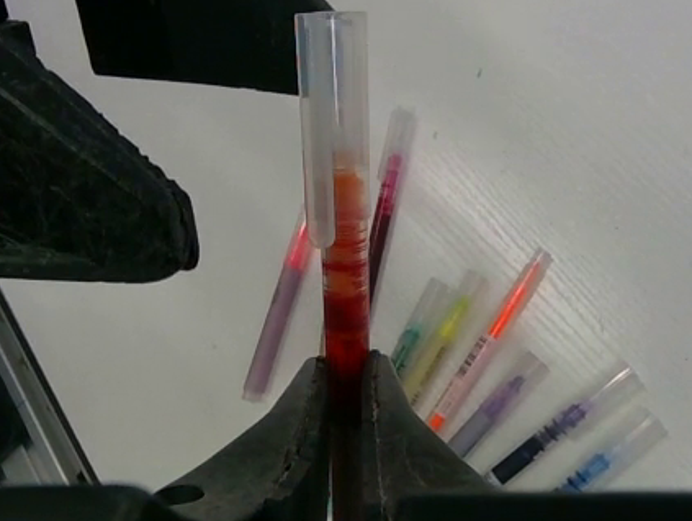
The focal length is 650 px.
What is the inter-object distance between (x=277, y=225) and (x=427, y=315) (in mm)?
110

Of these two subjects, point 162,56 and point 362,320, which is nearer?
point 362,320

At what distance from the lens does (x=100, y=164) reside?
0.081 metres

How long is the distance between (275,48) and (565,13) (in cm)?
25.8

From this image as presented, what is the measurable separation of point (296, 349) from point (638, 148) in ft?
0.690

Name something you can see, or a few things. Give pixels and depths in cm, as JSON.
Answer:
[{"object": "loose pens", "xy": [485, 356], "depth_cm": 32.3}, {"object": "red-orange pen", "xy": [346, 300], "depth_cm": 13.2}]

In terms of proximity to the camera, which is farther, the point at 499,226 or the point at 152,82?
the point at 152,82

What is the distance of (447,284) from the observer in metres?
0.342

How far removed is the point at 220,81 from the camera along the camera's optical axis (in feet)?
0.541

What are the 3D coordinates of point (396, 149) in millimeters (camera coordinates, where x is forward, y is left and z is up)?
(374, -29, 63)

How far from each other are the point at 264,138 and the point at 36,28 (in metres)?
0.245

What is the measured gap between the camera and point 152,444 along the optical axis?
0.386 m

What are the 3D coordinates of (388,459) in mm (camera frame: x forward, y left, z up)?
(85, -6, -26)

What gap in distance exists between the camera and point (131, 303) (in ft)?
1.374

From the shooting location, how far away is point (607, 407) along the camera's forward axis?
297 mm

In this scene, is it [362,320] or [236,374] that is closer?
[362,320]

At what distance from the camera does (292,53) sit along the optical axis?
0.154 metres

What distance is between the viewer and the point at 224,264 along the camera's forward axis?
39.9 cm
